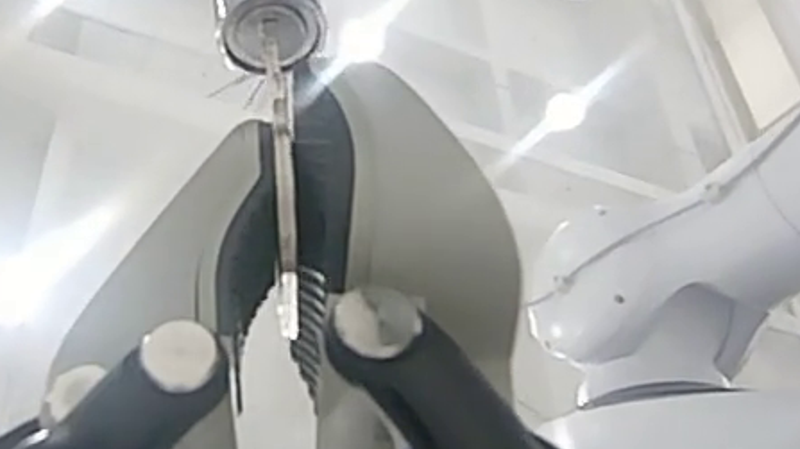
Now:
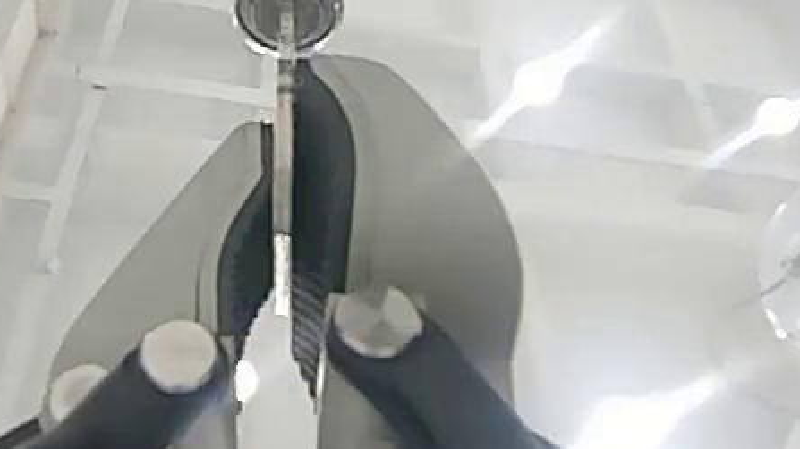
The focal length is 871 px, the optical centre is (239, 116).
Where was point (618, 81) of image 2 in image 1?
[434, 52]
